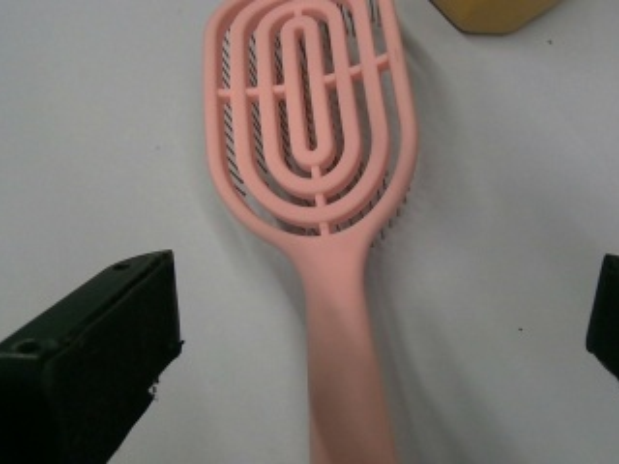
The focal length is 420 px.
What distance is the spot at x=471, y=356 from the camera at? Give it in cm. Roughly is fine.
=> It's roughly 15 centimeters from the lens.
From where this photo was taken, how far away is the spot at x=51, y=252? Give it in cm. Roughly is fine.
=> Depth: 18 centimeters.
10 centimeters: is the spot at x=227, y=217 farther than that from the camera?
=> Yes.
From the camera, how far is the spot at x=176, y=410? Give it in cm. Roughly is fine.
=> The camera is 16 centimeters from the spot at x=176, y=410.
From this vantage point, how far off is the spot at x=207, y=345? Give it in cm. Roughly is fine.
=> I'd say 16 centimeters.
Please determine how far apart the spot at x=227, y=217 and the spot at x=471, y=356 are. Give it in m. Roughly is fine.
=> approx 0.11 meters
